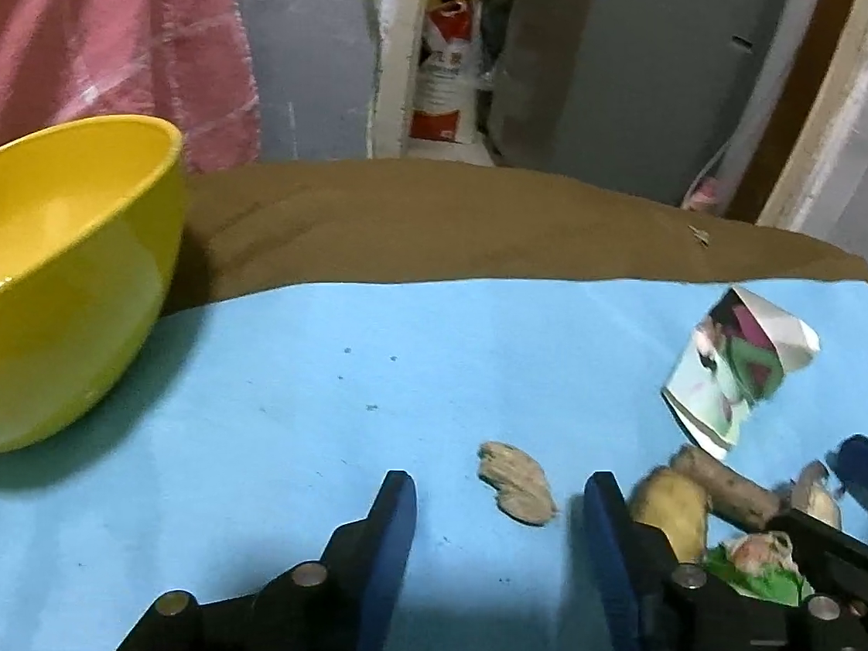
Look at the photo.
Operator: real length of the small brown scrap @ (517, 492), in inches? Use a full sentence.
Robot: The span of the small brown scrap @ (517, 492) along its longest direction is 1.1 inches.
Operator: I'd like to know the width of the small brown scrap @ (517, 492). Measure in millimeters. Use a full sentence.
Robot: The real width of the small brown scrap @ (517, 492) is roughly 15 millimeters.
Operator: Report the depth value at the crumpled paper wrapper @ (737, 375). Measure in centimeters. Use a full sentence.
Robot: The range from the camera to the crumpled paper wrapper @ (737, 375) is 16.4 centimeters.
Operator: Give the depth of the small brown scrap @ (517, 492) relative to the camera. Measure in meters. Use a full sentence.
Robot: The distance between the lens and the small brown scrap @ (517, 492) is 0.122 meters.
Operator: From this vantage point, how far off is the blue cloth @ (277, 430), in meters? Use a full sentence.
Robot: The distance from the camera to the blue cloth @ (277, 430) is 0.120 meters.
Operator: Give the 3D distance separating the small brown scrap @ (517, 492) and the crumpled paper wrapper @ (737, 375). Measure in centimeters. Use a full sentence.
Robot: In the real scene, the small brown scrap @ (517, 492) and the crumpled paper wrapper @ (737, 375) are separated by 10.1 centimeters, point to point.
